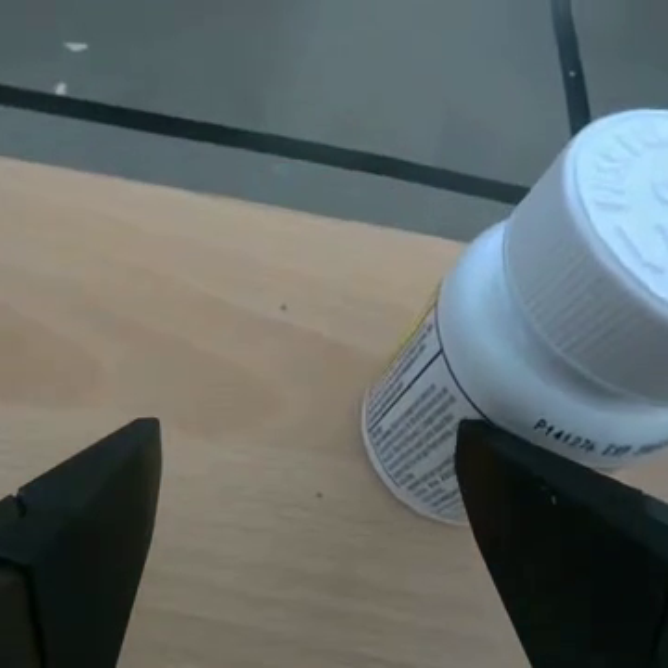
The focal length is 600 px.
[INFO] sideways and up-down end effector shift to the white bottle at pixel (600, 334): 3.8 centimetres to the right / 2.6 centimetres up
